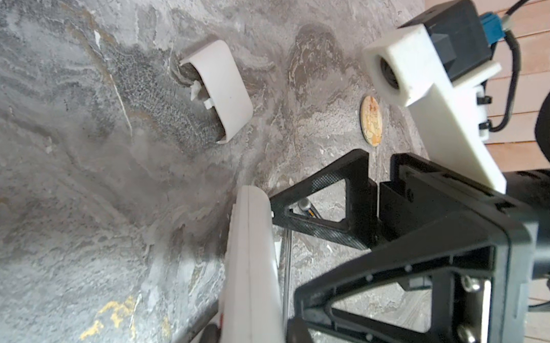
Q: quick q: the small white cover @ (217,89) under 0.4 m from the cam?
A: Yes.
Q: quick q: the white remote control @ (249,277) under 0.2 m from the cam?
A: Yes.
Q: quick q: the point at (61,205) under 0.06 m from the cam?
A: No.
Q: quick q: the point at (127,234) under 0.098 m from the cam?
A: No.
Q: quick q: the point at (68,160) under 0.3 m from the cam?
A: Yes.
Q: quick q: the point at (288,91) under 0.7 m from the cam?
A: Yes.
